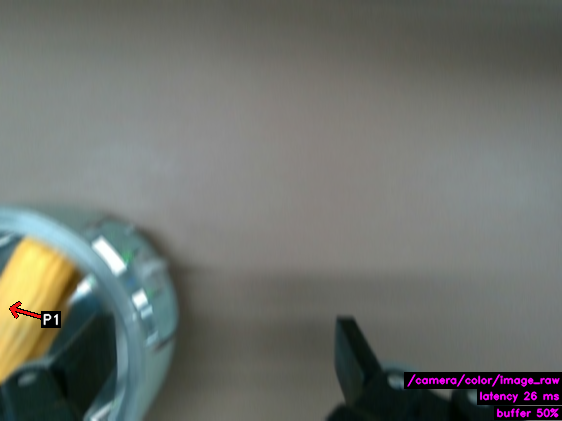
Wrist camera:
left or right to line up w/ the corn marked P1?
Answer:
left
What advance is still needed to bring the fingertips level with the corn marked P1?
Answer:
~137 mm
